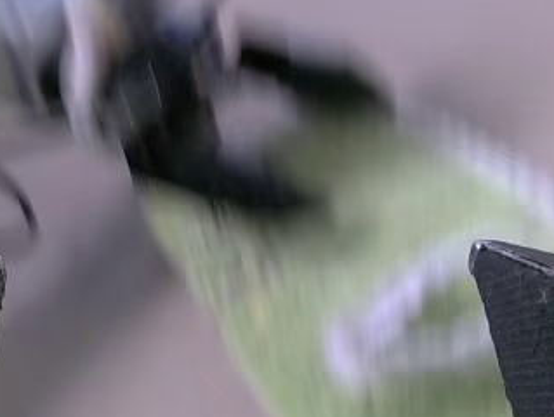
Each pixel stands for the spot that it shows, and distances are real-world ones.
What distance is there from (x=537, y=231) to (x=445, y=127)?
0.072 meters

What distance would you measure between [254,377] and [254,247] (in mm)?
58

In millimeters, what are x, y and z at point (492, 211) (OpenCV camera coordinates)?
(74, 1, 251)

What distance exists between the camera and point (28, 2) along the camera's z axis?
28.1cm

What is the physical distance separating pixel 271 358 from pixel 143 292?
3.09 inches

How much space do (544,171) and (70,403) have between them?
199mm

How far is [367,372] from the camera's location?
214 mm

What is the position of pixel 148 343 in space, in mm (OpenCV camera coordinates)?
(-52, 54, 269)

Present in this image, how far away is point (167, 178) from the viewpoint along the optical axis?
260 mm

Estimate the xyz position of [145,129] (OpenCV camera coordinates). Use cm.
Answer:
(-5.1, -3.0, 25.8)

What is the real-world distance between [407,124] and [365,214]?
0.181 ft

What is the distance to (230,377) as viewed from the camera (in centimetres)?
24.2

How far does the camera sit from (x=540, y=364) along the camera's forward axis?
3.49 inches

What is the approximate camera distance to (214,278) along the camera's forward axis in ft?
0.900

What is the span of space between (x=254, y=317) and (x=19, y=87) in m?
0.143

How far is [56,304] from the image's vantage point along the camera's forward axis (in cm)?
30.8

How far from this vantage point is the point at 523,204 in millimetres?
249

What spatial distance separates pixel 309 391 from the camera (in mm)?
222
